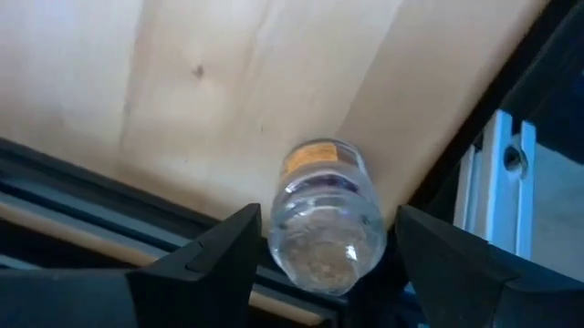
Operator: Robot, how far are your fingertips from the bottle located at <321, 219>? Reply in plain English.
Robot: The bottle located at <321, 219> is located 1.0 cm from the end effector's fingertips.
